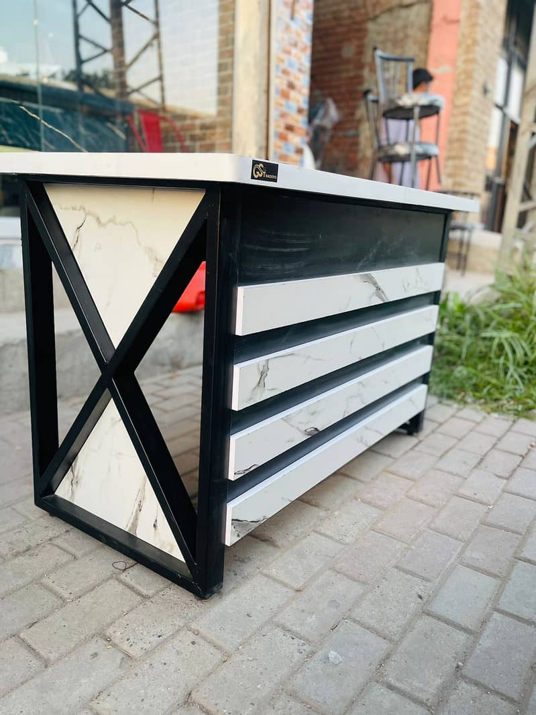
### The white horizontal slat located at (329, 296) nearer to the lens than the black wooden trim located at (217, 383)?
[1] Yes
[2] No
2

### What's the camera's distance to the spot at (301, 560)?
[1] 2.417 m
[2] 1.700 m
2

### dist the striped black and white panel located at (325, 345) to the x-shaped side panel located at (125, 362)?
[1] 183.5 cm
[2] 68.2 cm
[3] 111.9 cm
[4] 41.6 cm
4

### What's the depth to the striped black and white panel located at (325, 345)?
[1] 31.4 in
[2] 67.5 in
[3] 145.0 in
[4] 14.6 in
2

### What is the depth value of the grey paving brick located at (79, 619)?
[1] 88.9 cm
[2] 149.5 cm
2

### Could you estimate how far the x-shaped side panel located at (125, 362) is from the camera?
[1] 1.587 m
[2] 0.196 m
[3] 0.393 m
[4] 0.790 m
1

